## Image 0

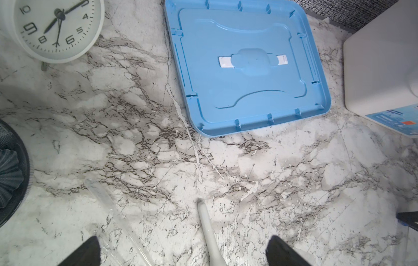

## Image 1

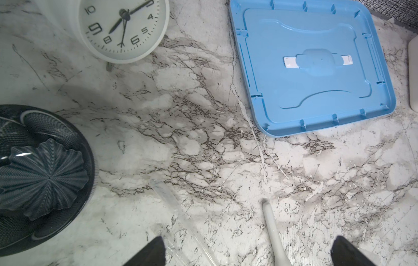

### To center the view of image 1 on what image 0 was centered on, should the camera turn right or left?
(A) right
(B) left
A

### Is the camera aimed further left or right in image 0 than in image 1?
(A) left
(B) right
B

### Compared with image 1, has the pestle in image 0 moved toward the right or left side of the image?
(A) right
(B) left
B

